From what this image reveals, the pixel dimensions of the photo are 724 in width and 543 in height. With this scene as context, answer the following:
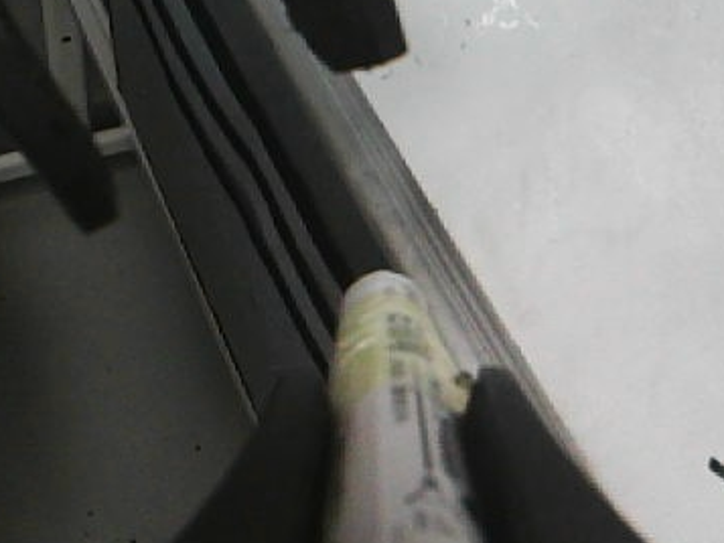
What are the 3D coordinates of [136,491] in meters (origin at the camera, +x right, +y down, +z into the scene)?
(-0.253, 0.246, 1.168)

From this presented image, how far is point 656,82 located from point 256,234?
12.37 inches

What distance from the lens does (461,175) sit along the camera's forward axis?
29.9 cm

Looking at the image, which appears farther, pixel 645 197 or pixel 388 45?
pixel 645 197

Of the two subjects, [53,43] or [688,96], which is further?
[53,43]

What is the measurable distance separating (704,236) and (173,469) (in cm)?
100.7

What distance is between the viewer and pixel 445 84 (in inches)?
12.06

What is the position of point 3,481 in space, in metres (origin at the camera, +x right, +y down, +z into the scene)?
(-0.396, 0.229, 1.152)

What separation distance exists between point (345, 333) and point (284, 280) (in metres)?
0.40

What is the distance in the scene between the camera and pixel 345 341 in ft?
0.40

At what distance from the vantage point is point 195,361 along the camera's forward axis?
125.8cm

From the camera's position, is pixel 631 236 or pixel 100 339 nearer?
pixel 631 236

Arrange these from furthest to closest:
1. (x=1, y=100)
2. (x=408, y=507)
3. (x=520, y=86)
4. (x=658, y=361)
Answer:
(x=520, y=86)
(x=658, y=361)
(x=1, y=100)
(x=408, y=507)

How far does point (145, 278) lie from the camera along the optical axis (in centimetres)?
130.5

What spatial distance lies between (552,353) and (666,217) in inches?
1.91

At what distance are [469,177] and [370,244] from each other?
40 mm

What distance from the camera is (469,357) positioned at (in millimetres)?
287

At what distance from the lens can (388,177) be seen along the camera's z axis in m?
0.31

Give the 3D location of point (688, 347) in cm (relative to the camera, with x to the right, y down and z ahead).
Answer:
(8.4, 1.9, 25.6)

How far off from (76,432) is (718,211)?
1.05 m

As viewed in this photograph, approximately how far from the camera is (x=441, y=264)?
0.974ft

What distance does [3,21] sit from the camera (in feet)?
0.32

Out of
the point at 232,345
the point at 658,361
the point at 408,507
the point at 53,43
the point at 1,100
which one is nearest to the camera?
the point at 408,507
